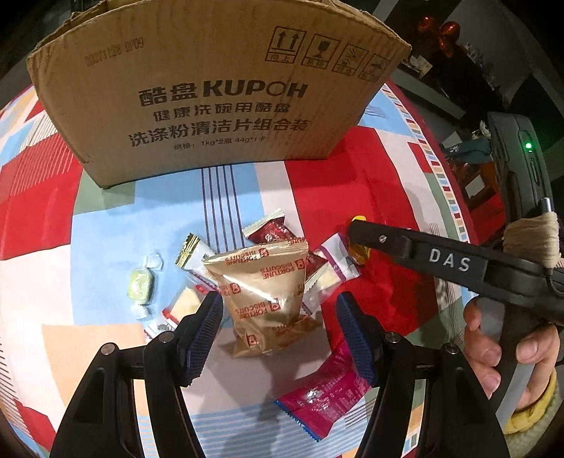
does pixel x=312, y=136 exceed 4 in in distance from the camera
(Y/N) Y
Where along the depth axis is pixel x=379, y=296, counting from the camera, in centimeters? 18.8 cm
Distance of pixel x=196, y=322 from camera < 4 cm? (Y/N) N
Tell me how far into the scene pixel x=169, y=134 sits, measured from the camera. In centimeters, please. 12.3 cm
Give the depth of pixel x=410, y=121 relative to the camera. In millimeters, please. 319 mm
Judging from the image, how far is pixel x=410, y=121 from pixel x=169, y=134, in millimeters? 417 mm
